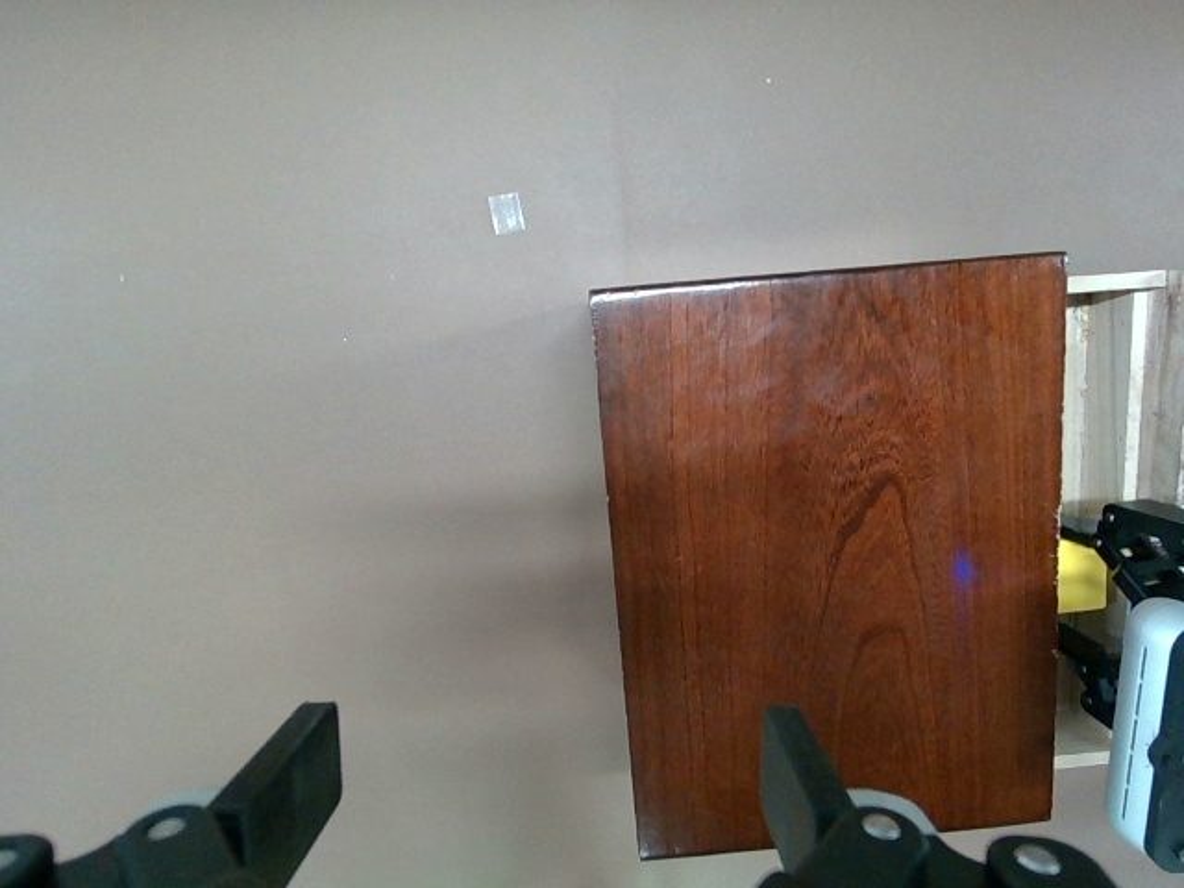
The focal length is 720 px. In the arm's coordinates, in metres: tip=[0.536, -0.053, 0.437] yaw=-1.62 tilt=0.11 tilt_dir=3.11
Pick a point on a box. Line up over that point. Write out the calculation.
Box: pixel (831, 554)
Going straight down, the gripper lands at: (584, 422)
Error right in the image ≈ 0.142 m
Error up in the image ≈ -0.046 m
Image right, in the arm's axes = (cos(yaw), sin(yaw)) = (cos(-1.62), sin(-1.62)) = (-0.049, -0.999)
Image up, in the arm's axes = (-sin(yaw), cos(yaw)) = (0.999, -0.049)
Move = error right × image right + error up × image up = 0.142 × (-0.049, -0.999) + (-0.046) × (0.999, -0.049) = (-0.053, -0.140) m
New position = tip + move = (0.536, -0.053) + (-0.053, -0.140) = (0.483, -0.193) m
Length of the move = √((-0.053)² + (-0.140)²) = 0.150 m
Lined up before the move (within 0.02 m)? 0.150 ≥ 0.02, so no
